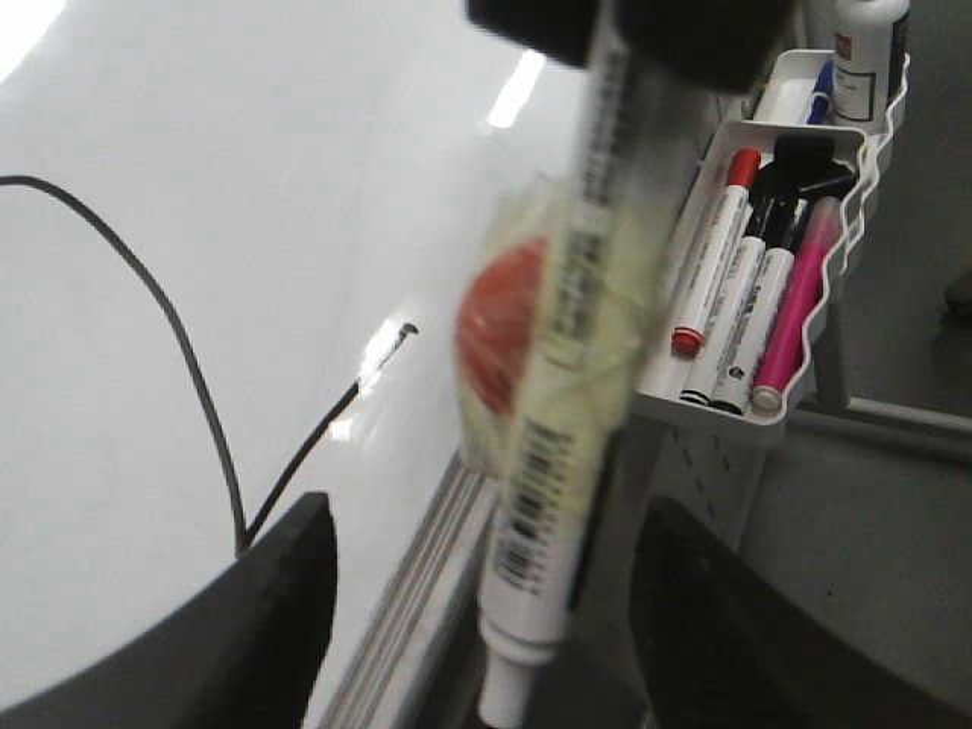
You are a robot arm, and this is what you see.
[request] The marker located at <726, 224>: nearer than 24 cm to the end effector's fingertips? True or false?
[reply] False
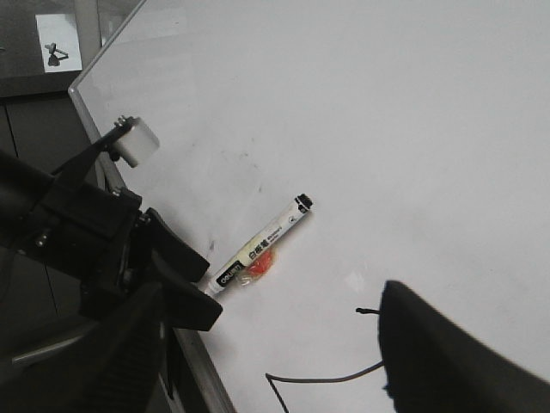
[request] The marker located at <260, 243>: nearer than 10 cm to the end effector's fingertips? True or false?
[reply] False
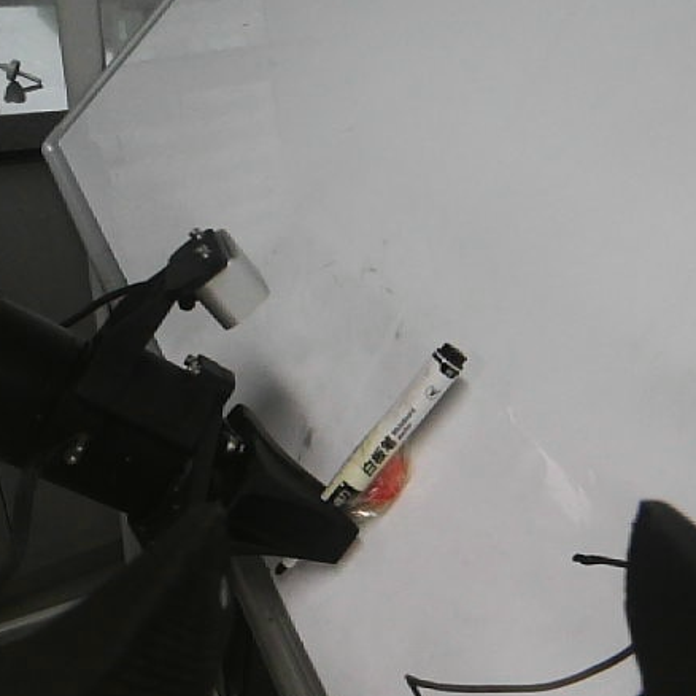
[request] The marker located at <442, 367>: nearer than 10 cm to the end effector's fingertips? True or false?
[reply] False
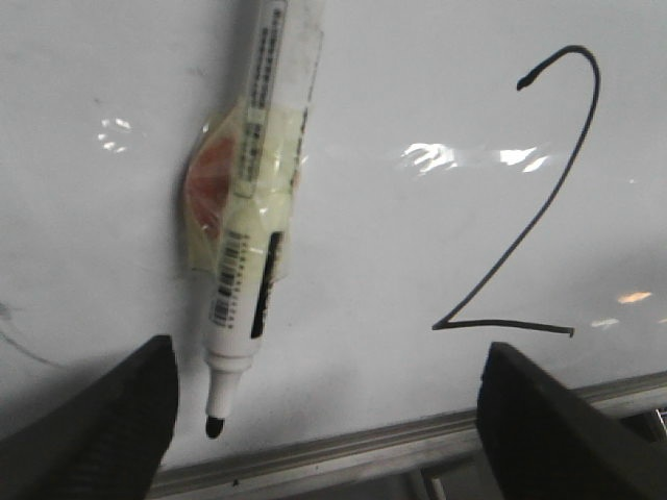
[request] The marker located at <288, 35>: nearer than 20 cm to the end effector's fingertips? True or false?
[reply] True
